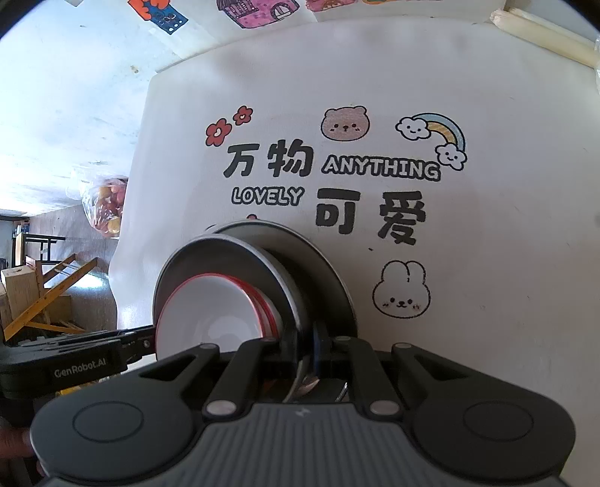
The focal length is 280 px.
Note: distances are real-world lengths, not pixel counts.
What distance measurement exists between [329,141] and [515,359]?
0.219 m

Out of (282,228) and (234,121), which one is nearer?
(282,228)

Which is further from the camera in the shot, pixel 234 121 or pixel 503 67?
pixel 234 121

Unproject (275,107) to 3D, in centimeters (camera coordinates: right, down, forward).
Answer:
(-2.5, -13.7, 22.2)

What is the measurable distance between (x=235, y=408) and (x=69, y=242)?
2349mm

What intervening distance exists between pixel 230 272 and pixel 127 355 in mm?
87

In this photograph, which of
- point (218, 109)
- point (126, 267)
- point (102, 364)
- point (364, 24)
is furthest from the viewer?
point (126, 267)

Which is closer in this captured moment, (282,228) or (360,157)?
(282,228)

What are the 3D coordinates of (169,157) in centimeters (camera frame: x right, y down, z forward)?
(-15.0, -11.4, 26.9)

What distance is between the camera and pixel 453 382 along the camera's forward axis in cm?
6.1

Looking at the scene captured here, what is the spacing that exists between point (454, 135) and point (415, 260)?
0.099 meters

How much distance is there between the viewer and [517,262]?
0.152 metres

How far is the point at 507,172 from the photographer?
15.4 centimetres

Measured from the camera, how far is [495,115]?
15.5 cm

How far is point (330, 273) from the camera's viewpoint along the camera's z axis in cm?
14.7

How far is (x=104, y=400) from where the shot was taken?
4.8 cm

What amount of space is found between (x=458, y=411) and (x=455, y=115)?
0.666 feet

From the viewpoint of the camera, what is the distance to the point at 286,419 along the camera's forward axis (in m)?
0.052

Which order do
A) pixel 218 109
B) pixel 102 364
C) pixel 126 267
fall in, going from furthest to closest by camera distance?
1. pixel 126 267
2. pixel 218 109
3. pixel 102 364

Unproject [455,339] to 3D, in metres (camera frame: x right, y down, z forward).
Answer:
(0.106, 0.056, 0.168)

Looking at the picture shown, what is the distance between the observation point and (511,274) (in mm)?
154

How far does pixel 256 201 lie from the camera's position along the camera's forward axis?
22.6cm

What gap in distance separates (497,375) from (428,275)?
9.5 centimetres
